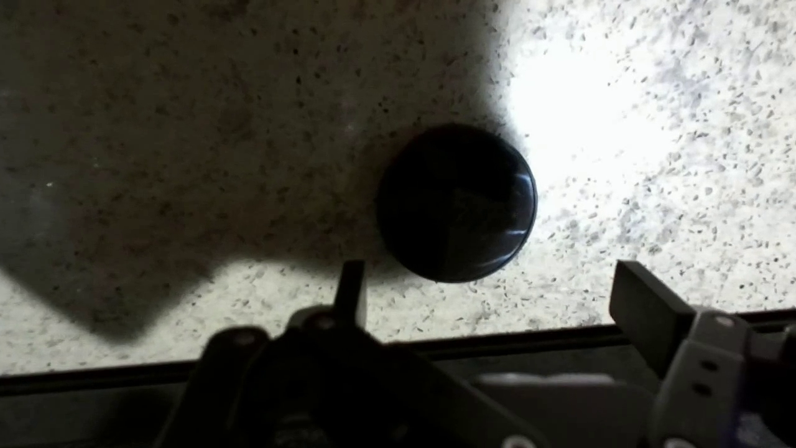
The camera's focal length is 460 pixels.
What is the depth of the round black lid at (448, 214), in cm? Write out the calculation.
Actual span ≈ 7.5 cm
Edge pixels: (405, 265), (508, 144)
Span in the image = √((508 − 405)² + (265 − 144)²) = 159 px
Distance = focal length × actual span ÷ span in the image = 460 × 7.5 ÷ 159 = 21.7 cm
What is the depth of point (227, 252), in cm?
22.5
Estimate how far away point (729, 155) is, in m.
0.223
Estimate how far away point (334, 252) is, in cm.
22.8
